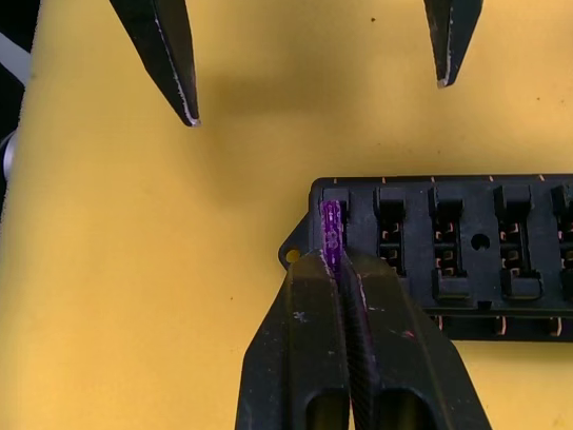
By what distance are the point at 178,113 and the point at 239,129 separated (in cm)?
4.0

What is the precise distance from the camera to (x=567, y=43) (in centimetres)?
14.4

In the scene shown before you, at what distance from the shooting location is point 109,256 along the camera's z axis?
143mm

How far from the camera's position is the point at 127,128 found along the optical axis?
0.512 feet

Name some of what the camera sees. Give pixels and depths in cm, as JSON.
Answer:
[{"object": "purple fuse", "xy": [330, 229], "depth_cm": 10.1}, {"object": "fuse box", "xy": [465, 253], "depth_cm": 10.7}]

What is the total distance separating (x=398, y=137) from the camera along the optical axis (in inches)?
5.59

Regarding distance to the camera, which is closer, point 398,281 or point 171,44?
point 398,281

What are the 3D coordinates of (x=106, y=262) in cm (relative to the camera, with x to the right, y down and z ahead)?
(-6.2, 1.7, 14.3)

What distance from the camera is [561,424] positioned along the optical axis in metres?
0.112

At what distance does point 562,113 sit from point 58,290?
18.4cm

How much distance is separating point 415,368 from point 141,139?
0.129 m

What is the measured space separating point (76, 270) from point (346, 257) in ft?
0.331

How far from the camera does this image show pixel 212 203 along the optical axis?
143 millimetres

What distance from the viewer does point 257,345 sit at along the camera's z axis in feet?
0.212

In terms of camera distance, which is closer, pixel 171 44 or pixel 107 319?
pixel 171 44

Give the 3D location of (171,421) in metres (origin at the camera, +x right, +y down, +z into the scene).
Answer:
(-0.036, 0.065, 0.128)

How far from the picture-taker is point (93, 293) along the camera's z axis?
0.140 metres
